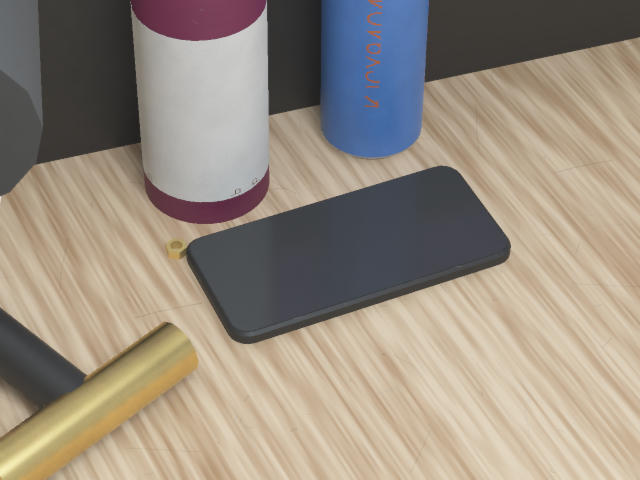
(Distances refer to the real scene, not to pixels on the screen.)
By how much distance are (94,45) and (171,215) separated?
92 mm

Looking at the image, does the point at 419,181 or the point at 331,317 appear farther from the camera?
the point at 419,181

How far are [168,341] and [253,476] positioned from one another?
7.3 centimetres

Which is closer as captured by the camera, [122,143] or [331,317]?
[331,317]

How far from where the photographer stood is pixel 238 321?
35.75 inches

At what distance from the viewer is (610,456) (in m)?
0.862

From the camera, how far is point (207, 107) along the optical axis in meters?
0.914

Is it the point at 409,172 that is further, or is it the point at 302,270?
the point at 409,172

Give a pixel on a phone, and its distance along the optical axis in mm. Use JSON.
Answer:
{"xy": [345, 253], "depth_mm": 941}

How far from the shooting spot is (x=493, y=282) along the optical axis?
93.9cm

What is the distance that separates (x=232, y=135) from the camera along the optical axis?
3.056ft

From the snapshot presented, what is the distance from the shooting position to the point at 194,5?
2.864 feet

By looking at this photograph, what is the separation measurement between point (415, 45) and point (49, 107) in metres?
0.186

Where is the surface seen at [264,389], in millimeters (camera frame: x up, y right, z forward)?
(-68, -25, 889)

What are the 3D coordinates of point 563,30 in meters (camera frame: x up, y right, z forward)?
(0.114, 0.132, 1.055)

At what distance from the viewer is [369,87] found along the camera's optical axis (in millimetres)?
964

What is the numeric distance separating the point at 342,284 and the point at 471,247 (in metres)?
0.068

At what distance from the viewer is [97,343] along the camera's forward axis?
909 mm
